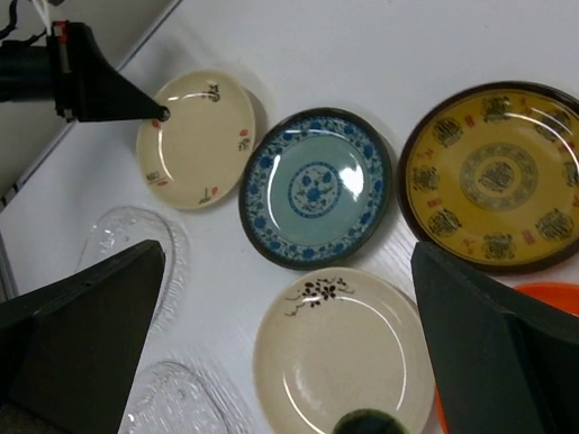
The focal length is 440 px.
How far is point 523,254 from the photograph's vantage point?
1.016 feet

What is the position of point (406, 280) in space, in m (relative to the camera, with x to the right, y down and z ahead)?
(0.093, 0.050, 0.351)

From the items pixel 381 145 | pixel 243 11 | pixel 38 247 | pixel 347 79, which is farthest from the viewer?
pixel 38 247

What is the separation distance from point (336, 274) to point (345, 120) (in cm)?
13.9

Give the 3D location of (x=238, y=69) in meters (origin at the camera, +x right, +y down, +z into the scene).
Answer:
(-0.057, -0.168, 0.494)

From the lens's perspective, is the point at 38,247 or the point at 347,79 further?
the point at 38,247

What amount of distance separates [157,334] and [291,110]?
0.870ft

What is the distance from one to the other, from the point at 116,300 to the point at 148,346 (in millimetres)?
376

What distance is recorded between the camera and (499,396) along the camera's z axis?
8.3cm

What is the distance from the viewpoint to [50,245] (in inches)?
22.82

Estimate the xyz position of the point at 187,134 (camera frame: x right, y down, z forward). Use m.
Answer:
(-0.117, -0.095, 0.504)

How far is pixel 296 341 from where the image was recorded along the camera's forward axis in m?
0.384

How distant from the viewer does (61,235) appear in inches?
22.57

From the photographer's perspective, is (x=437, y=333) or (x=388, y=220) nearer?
(x=437, y=333)

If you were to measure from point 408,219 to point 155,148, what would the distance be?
1.043ft

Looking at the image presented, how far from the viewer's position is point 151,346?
0.459 m

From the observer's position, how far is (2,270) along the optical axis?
2.030 ft

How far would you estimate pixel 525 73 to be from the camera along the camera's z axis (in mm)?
341

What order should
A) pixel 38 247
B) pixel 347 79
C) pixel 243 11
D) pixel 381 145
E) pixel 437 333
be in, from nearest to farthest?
pixel 437 333 < pixel 381 145 < pixel 347 79 < pixel 243 11 < pixel 38 247

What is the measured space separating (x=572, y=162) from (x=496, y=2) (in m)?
0.160

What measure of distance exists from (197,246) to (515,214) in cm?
30.0

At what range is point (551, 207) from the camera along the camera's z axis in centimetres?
31.0

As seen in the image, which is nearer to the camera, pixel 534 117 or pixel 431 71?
pixel 534 117
